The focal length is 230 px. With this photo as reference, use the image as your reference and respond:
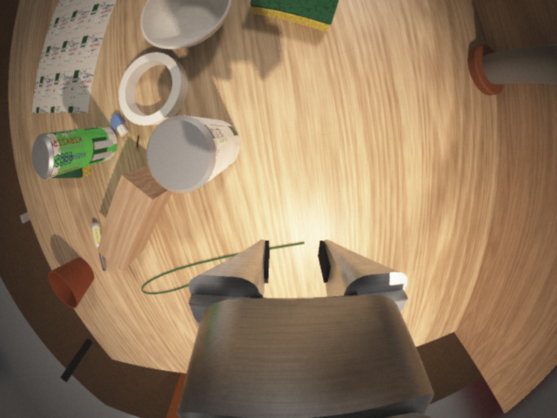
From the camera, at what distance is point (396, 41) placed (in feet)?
0.757

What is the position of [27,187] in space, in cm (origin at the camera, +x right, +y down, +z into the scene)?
(-58.5, -5.0, 30.0)

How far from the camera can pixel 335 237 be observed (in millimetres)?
329

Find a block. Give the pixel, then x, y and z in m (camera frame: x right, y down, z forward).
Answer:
(131,217), at (-0.182, 0.010, 0.245)

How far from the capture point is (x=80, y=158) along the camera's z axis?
20.5cm

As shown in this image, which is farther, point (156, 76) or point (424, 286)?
point (424, 286)

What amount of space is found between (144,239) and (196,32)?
30.6cm

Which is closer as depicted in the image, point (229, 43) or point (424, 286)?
point (229, 43)

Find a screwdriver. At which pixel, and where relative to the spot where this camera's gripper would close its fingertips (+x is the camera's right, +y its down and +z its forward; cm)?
(97, 237), offset (-33.1, 2.8, 18.8)

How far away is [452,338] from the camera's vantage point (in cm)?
160.9

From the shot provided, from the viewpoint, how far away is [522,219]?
23.5cm

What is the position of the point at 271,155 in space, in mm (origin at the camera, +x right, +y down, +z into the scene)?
(-10, -69, 290)

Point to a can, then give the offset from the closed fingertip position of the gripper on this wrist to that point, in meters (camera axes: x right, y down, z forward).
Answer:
(190, 151), offset (-0.079, -0.068, 0.041)

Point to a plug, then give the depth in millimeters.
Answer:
(118, 124), 259 millimeters

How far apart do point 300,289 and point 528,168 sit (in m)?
0.450

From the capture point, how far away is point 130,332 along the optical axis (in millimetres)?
423

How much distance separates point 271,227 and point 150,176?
0.182 meters

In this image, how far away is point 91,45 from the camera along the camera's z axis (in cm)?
22.0

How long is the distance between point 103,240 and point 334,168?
0.341 meters

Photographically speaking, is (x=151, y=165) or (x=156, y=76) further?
(x=156, y=76)

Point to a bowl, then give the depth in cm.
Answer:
(182, 21), 22.0 cm

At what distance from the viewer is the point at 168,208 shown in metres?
0.315
